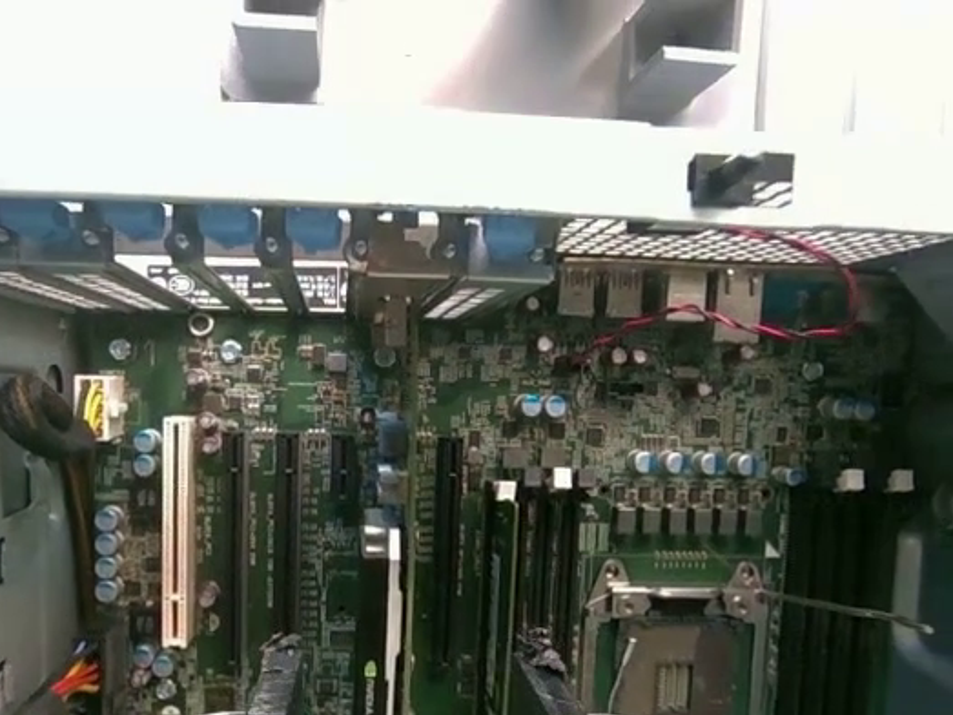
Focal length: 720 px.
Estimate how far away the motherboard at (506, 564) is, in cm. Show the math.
Physical span ≈ 27.4 cm
Edge pixels: (103, 604), (793, 537)
Apparent span = √((793 − 103)² + (604 − 537)²) = 693 px
Distance = focal length × physical span ÷ apparent span = 720 × 27.4 ÷ 693 = 28.5 cm
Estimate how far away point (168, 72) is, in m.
0.280
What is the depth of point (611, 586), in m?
0.285
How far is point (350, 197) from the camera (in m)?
0.124
